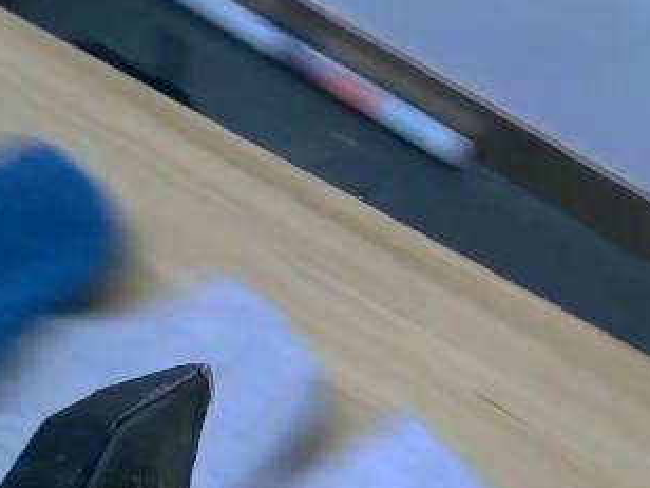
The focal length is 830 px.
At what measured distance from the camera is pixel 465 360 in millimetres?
257

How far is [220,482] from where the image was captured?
0.732ft

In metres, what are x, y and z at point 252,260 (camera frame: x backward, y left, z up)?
(-0.278, 0.023, -0.006)

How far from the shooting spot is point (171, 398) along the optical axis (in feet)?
0.312

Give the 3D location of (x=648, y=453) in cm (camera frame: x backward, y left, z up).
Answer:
(-23.8, -9.8, -6.4)

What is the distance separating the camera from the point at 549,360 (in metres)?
0.258

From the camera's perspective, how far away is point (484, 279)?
27.8 cm

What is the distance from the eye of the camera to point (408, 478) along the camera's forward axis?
224 millimetres

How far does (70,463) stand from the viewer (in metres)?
0.075

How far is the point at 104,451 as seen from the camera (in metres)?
0.077

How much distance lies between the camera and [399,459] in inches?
9.00

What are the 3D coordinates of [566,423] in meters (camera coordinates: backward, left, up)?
(-0.244, -0.074, -0.055)

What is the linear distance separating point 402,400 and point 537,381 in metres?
0.044
